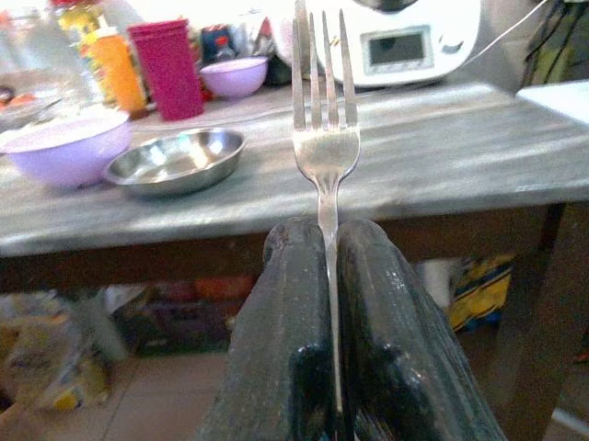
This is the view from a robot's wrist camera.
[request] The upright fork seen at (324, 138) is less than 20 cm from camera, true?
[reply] Yes.
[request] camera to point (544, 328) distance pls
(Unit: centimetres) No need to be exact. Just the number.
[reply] 43
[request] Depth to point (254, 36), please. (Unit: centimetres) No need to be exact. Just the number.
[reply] 87
